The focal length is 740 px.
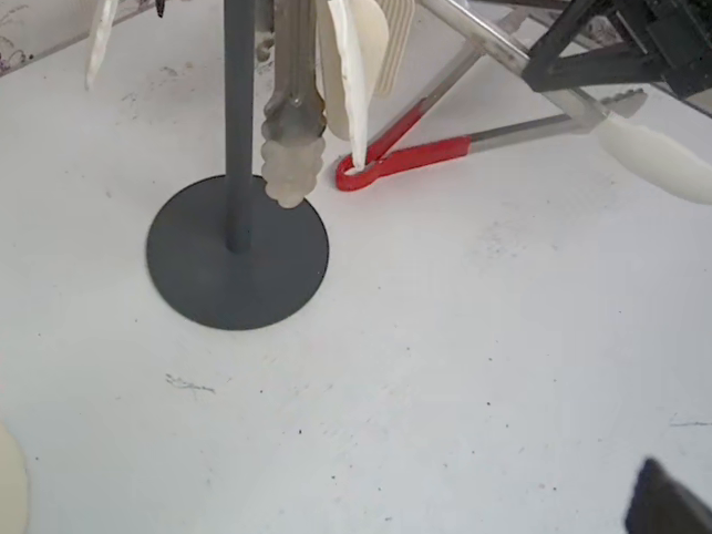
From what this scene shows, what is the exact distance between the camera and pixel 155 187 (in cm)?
60.4

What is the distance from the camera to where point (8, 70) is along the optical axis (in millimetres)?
699

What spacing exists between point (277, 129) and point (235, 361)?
0.173 meters

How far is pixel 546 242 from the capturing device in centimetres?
62.2

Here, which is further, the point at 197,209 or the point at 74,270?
the point at 197,209

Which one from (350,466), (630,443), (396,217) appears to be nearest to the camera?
(350,466)

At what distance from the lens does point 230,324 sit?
0.536 m

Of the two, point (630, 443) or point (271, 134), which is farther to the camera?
point (630, 443)

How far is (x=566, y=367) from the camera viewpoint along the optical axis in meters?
0.559

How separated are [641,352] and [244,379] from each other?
10.99 inches

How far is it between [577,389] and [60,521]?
1.111ft

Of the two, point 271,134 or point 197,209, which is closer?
point 271,134

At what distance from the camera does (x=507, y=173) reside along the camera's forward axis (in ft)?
2.166

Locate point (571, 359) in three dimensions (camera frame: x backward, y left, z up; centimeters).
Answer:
(-56.2, -14.5, -5.3)

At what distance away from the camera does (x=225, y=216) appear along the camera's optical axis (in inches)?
23.17

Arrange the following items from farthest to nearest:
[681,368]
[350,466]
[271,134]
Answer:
1. [681,368]
2. [350,466]
3. [271,134]

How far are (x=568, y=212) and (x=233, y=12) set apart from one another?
34.4cm

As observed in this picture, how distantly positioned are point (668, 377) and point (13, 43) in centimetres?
62.7

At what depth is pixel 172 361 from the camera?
20.36 inches

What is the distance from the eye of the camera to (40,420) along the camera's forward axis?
48.2 centimetres

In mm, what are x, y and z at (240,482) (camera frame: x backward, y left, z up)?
(-481, 73, -117)

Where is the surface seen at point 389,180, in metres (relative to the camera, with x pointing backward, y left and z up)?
(-0.639, -0.025, 0.072)

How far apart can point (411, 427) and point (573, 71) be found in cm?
23.3
